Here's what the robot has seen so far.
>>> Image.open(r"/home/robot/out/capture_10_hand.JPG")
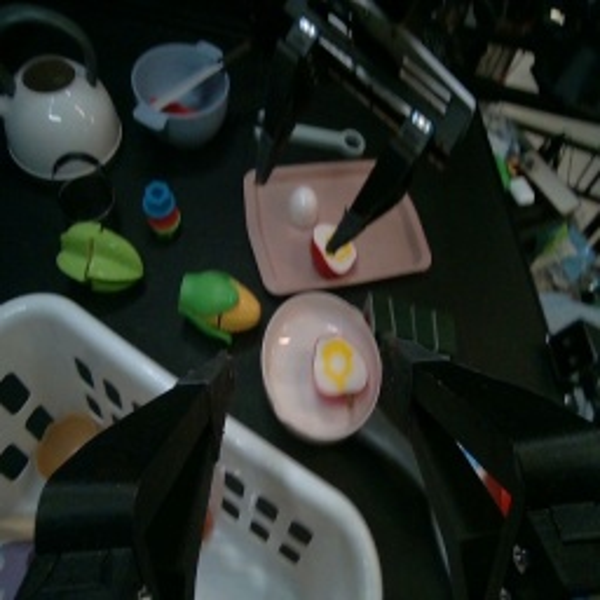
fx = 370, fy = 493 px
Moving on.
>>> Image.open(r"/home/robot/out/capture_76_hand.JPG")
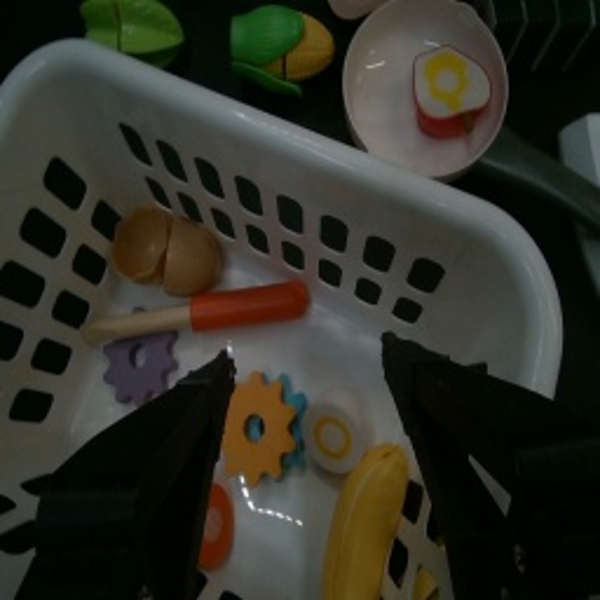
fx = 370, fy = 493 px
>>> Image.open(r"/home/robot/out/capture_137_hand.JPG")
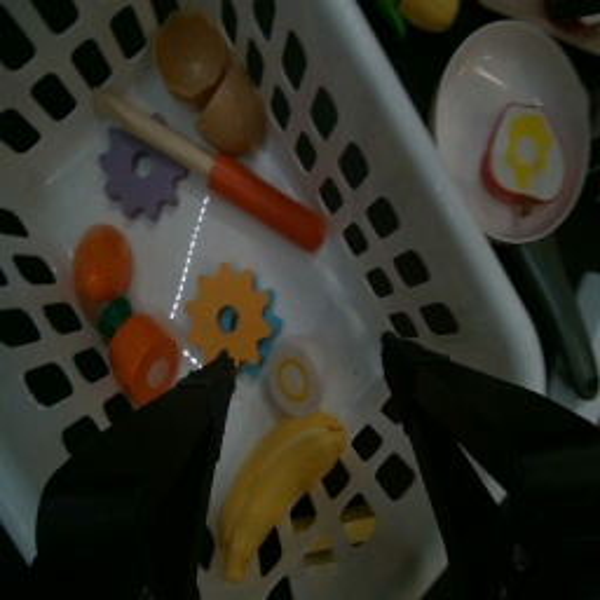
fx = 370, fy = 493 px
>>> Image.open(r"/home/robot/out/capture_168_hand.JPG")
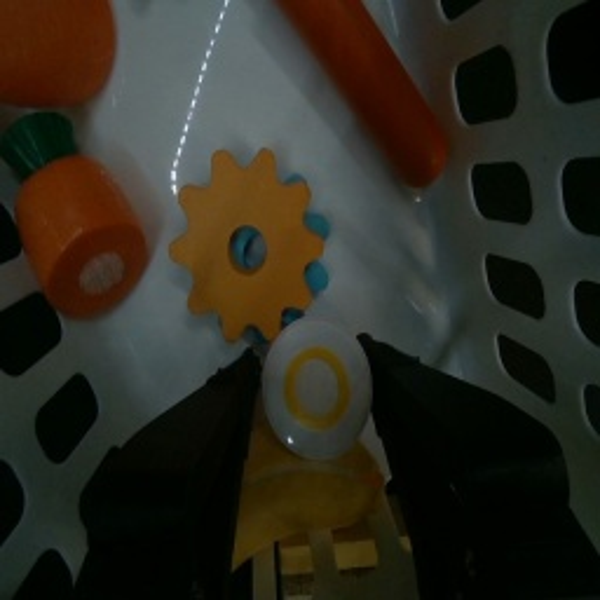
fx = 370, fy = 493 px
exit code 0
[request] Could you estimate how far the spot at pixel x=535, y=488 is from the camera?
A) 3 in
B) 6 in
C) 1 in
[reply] A)
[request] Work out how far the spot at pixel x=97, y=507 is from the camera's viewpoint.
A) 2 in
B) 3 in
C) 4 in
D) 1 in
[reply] B)
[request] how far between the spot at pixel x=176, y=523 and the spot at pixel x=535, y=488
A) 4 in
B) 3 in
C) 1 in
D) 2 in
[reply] B)
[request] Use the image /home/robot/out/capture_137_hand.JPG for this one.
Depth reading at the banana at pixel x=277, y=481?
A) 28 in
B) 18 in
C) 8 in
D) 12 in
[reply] C)
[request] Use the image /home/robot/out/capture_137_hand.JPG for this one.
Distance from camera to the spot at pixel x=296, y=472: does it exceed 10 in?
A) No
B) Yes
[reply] A)
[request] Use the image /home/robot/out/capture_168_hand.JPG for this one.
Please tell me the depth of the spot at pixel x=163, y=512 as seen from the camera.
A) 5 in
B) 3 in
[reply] B)
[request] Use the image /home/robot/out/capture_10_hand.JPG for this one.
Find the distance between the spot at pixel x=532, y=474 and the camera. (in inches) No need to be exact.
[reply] 3 in.
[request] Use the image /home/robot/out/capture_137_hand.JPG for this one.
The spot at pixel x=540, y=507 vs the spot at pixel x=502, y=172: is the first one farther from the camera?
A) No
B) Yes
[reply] A)
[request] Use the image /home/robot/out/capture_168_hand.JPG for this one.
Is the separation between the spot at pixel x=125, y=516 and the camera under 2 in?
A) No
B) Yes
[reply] A)
